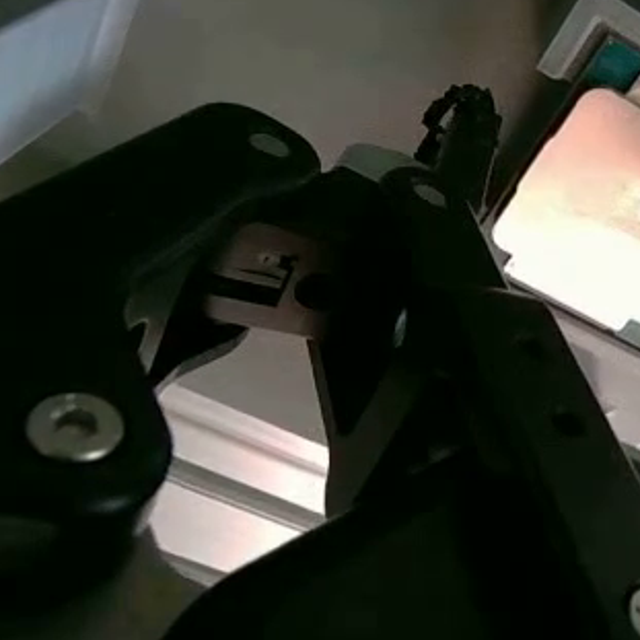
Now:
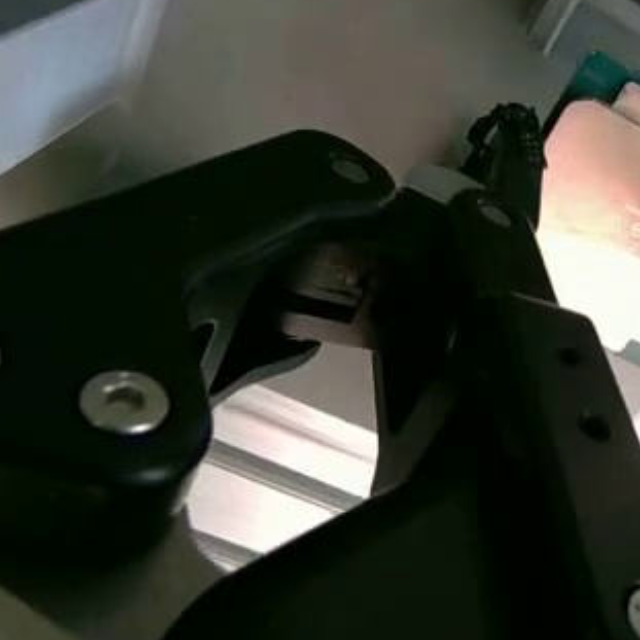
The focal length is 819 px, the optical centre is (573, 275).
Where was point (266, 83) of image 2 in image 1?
[248, 96]
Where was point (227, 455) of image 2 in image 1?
[199, 477]
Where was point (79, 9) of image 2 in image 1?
[36, 19]
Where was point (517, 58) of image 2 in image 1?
[526, 78]
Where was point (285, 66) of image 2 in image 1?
[269, 79]
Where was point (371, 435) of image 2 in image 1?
hidden
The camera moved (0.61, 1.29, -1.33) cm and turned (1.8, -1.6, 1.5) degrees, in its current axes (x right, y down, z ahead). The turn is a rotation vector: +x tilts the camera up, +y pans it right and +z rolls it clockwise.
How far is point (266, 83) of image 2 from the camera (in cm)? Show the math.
Same point in image 1: (248, 96)
Lens distortion: small
Without the rotation = (248, 96) rotated by (-1.8, 1.6, -1.5) degrees = (272, 133)
Disparity in y = 133 - 83 = 50 px
Pixels from centre = 133 - 275 = -142 px
Depth = (focal length * move down - pixels from centre * move ahead) / disparity = (819 * 1.29 - (-142) * (-1.33)) / 50 = (1056.51 - 188.86) / 50 = 867.65 / 50 = 17.4 cm
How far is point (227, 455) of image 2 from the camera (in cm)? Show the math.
Same point in image 1: (199, 477)
Lens distortion: small
Without the rotation = (199, 477) rotated by (-1.8, 1.6, -1.5) degrees = (229, 511)
Disparity in y = 511 - 455 = 56 px
Pixels from centre = 511 - 275 = 236 px
Depth = (focal length * move down - pixels from centre * move ahead) / disparity = (819 * 1.29 - 236 * (-1.33)) / 56 = (1056.51 - (-313.88)) / 56 = 1370.39 / 56 = 24.5 cm
